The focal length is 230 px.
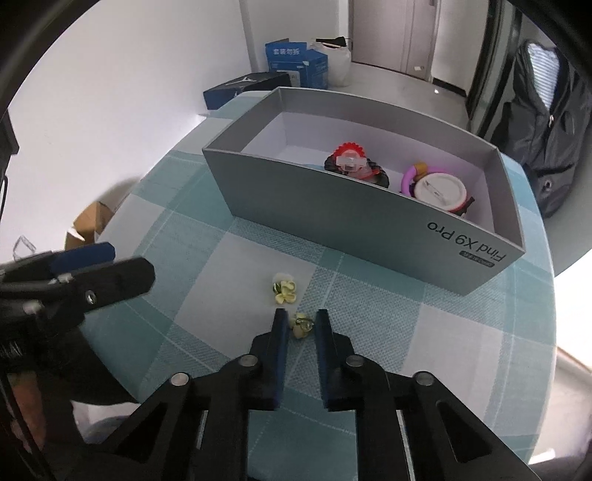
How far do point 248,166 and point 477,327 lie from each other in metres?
0.17

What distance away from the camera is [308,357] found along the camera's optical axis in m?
0.12

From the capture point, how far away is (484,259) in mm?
90

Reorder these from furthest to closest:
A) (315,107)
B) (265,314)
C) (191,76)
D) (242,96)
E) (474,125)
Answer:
(474,125)
(191,76)
(242,96)
(315,107)
(265,314)

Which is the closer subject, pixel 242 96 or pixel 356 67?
pixel 242 96

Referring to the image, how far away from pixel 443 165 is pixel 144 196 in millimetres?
278

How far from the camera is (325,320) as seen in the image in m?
0.11

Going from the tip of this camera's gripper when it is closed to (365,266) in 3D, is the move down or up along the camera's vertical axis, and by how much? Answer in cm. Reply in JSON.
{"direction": "up", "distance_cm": 3.0}

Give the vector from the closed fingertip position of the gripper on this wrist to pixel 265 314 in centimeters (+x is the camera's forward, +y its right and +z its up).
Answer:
(0.2, -2.3, 0.2)

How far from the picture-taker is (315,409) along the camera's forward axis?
10.4 centimetres

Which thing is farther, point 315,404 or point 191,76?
point 191,76

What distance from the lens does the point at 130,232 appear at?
16.6 cm

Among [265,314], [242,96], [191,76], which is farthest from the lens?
[191,76]

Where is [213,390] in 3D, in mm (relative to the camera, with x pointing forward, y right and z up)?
(60, -28, -43)

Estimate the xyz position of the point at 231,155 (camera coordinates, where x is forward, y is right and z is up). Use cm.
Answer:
(10.7, -3.7, 5.3)

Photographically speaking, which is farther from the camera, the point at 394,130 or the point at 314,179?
the point at 394,130

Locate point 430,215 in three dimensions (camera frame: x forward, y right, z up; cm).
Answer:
(8.7, 5.6, 1.8)

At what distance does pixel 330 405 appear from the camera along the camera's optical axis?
0.06 metres

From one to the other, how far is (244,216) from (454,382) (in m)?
0.18

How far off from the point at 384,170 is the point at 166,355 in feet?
0.69

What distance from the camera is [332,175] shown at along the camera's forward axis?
93mm

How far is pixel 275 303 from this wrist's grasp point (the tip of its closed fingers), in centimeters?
2.0

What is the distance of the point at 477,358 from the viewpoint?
0.10 m

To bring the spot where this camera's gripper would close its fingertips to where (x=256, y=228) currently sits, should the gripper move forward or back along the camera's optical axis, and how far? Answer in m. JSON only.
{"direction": "forward", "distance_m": 0.030}

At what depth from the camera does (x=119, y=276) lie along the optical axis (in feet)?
0.26

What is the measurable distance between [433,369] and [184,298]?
6.50 inches

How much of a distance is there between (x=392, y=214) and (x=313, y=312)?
0.07 metres
